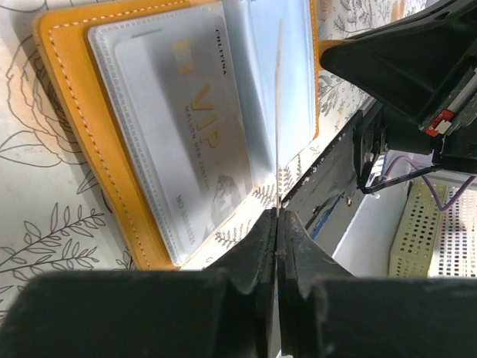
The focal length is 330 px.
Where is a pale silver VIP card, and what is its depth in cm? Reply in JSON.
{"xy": [162, 52], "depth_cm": 11.2}
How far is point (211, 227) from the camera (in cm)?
15.2
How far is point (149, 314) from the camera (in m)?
0.030
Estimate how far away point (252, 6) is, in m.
0.148
